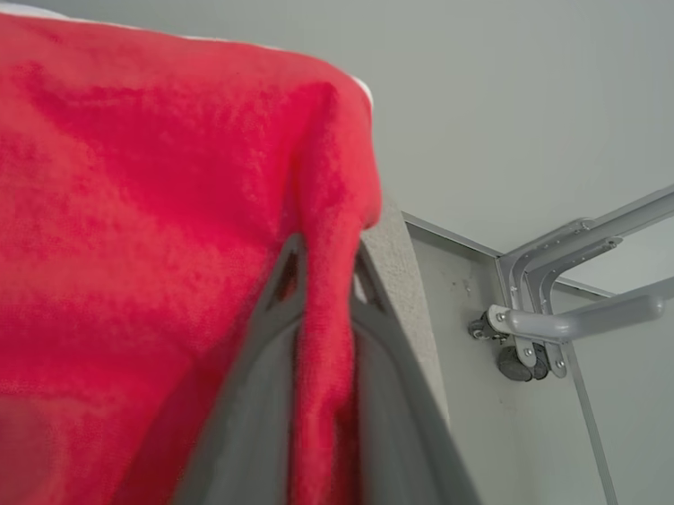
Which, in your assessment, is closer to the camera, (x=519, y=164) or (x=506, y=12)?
(x=506, y=12)

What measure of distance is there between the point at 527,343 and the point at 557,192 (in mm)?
300

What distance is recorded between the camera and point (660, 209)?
0.68 metres

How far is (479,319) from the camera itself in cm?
76.7

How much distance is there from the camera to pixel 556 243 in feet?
2.46

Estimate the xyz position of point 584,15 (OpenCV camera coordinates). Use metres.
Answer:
(0.251, -0.240, 0.422)

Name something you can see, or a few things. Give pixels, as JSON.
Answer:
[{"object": "garment", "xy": [26, 217]}]

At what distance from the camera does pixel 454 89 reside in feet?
1.63

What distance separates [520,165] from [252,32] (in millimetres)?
397

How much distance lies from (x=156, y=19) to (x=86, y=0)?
6.4 cm

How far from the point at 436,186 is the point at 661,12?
318 mm

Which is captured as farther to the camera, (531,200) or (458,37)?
(531,200)

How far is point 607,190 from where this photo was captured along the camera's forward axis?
2.136 ft

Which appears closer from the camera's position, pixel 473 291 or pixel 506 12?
pixel 506 12

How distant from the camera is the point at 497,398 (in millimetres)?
775

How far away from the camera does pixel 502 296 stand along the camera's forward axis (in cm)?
81.2

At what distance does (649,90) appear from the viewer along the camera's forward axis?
1.653 feet

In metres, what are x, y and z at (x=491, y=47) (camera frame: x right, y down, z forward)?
(0.166, -0.220, 0.453)
